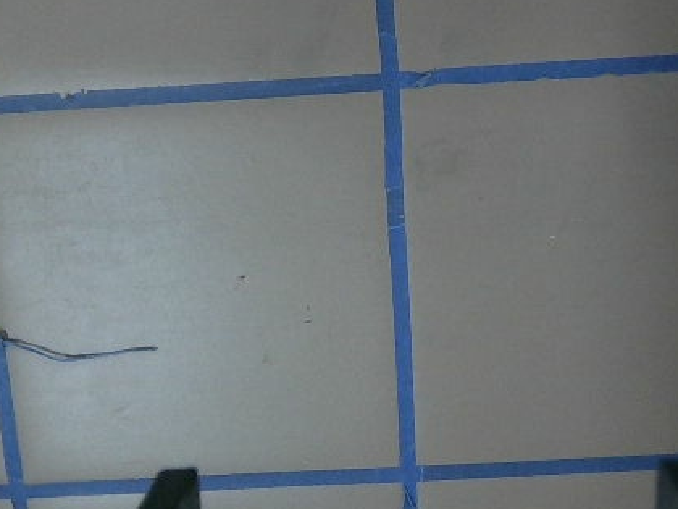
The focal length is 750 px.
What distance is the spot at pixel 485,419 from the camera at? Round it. Roughly 46 centimeters
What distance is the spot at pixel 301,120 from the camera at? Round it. Roughly 43 centimeters
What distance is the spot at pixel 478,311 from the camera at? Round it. Roughly 45 centimeters
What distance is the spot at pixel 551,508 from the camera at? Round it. Roughly 47 centimeters
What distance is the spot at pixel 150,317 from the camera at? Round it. Roughly 46 centimeters
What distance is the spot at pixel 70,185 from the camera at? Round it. Roughly 45 centimeters
